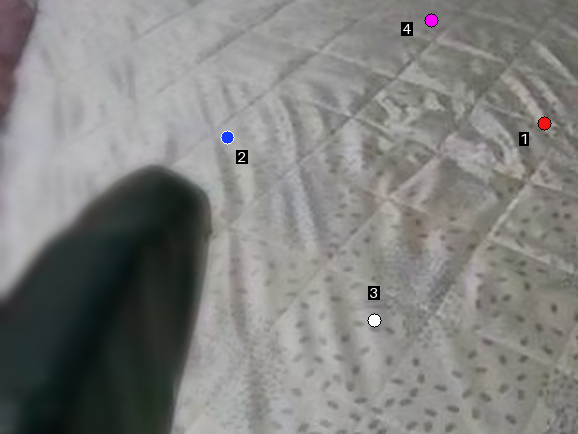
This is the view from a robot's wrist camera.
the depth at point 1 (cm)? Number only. 73.8
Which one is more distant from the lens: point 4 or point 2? point 4
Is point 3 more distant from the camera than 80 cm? no
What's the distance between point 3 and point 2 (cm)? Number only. 25.5
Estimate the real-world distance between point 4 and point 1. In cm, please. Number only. 23.1
